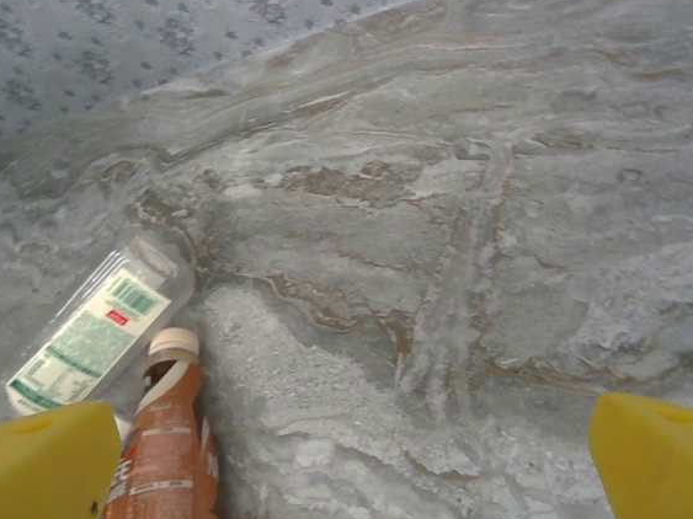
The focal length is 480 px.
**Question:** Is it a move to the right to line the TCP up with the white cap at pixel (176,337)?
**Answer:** No

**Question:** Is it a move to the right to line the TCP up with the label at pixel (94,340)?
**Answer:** No

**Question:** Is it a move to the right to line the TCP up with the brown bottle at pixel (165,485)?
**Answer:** No

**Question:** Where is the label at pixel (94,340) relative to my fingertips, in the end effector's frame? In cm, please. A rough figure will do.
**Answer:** Left by 17 cm, down by 12 cm, forward by 19 cm

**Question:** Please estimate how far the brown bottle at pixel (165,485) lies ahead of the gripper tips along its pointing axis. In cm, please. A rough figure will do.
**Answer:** 10 cm

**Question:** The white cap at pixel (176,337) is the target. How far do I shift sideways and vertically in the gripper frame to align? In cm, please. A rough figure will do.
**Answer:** Left by 12 cm, down by 13 cm

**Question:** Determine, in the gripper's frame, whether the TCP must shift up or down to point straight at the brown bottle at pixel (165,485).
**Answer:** Down

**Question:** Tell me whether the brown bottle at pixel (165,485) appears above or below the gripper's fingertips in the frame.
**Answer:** Below

